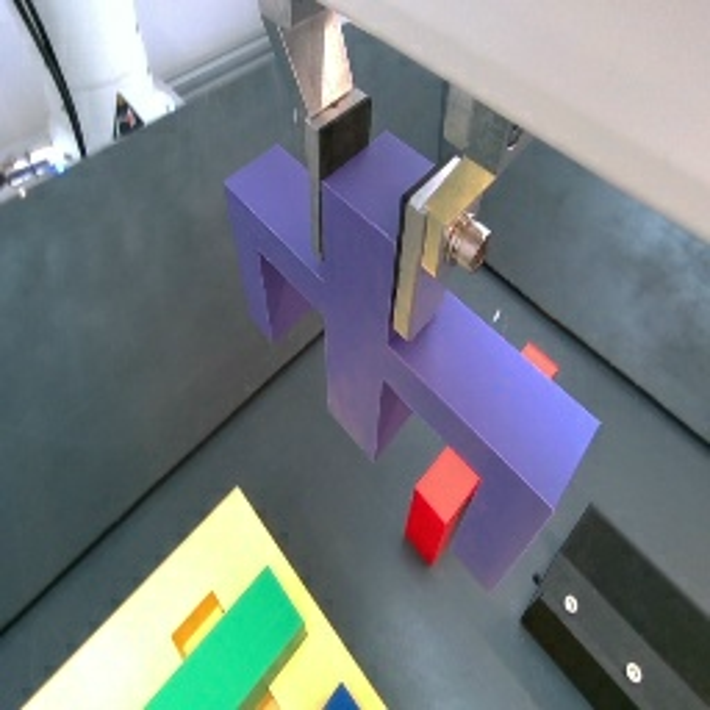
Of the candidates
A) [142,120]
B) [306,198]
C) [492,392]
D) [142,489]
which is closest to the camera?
[492,392]

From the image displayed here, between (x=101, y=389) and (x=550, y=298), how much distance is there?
454 millimetres

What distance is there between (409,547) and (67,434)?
0.288 meters

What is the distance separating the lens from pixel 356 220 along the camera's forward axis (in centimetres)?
13.4

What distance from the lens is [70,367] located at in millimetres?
346

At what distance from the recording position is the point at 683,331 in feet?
1.288

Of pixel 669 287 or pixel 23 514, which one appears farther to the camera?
pixel 669 287

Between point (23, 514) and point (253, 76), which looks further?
point (253, 76)

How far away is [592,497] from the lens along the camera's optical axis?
390 mm

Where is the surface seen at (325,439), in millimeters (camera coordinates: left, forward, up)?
(20, 417, -59)

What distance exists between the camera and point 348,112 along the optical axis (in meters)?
0.137

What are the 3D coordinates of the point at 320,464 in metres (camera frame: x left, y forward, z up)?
(0.024, 0.404, -0.074)

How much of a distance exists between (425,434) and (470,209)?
319 millimetres

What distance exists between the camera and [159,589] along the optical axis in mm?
297

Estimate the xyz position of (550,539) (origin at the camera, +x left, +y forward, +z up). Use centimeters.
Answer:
(-17.6, 37.2, -11.7)

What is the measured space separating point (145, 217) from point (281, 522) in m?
0.231

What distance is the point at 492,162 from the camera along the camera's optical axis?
0.333 ft

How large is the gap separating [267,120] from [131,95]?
0.159m

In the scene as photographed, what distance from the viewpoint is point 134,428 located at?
1.222 ft

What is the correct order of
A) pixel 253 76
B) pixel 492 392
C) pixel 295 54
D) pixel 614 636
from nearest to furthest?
pixel 295 54 → pixel 492 392 → pixel 614 636 → pixel 253 76

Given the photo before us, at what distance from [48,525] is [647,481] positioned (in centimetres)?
51.9

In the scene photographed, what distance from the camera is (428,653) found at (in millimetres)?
330

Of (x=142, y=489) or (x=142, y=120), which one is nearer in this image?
(x=142, y=489)
